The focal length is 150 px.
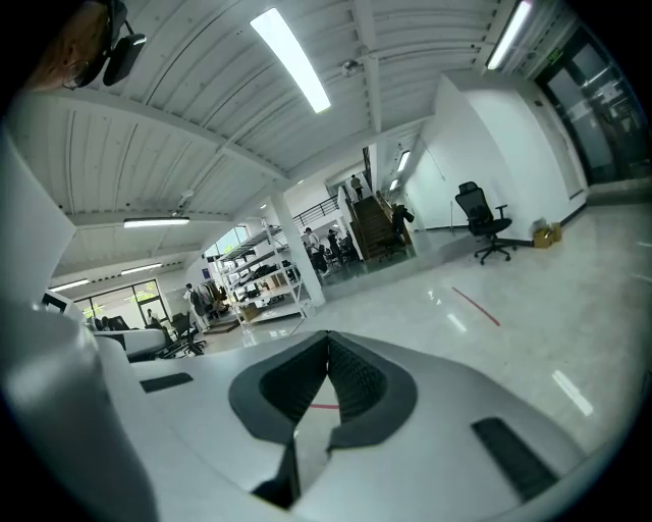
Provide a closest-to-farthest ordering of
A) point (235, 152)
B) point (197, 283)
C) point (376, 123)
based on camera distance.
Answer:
point (235, 152) → point (376, 123) → point (197, 283)

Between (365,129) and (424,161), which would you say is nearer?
(365,129)

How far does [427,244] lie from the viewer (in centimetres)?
308.1

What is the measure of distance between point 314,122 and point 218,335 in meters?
5.29

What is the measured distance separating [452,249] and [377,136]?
2442 millimetres

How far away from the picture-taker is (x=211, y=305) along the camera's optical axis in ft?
16.90

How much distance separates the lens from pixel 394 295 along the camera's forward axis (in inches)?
84.34

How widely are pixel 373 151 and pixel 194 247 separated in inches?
228.26

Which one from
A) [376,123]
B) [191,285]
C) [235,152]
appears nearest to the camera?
[235,152]

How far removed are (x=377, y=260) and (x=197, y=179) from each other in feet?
13.43

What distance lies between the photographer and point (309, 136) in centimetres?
213.7

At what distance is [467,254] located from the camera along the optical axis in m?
2.17

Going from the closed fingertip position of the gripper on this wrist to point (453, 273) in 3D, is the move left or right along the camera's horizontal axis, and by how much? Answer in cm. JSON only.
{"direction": "right", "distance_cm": 179.6}

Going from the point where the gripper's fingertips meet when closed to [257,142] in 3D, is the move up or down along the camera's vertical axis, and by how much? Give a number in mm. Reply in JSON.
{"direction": "up", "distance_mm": 1768}

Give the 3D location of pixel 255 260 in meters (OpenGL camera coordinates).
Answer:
(-1.506, -0.046, -3.015)

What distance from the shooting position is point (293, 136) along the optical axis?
6.620 ft

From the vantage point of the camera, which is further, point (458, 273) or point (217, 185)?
point (217, 185)

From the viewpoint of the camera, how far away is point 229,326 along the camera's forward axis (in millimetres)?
3711

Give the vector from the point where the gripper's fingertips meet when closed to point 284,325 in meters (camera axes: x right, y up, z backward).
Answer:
(-0.803, -1.213, -2.593)

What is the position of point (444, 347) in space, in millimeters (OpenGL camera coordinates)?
(845, -644, -866)

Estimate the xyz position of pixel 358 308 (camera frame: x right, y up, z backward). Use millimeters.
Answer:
(458, -761, -2252)

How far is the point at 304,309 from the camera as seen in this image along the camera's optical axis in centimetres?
273.4

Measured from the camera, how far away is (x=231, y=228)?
3720 millimetres

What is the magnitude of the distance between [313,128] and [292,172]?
106.6 cm

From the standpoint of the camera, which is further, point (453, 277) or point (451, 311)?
point (453, 277)

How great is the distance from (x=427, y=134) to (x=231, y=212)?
16.473 feet

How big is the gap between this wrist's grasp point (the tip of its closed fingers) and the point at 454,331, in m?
1.41
